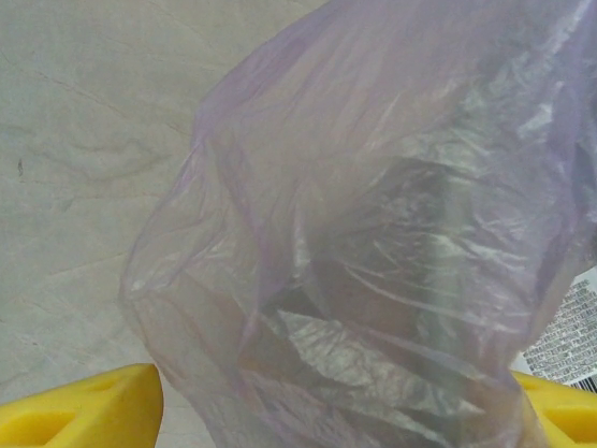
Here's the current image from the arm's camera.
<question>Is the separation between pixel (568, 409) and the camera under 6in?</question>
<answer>Yes</answer>
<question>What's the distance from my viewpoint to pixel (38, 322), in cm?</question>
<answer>It's 28.6cm away.</answer>
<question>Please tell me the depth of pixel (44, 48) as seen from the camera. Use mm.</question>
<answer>The depth is 337mm.</answer>
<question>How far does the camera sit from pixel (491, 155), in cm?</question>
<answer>Roughly 5.9cm from the viewpoint.</answer>
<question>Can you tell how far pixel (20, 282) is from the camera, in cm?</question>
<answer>28.9cm.</answer>
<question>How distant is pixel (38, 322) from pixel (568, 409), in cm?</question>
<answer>About 31.3cm, straight-line.</answer>
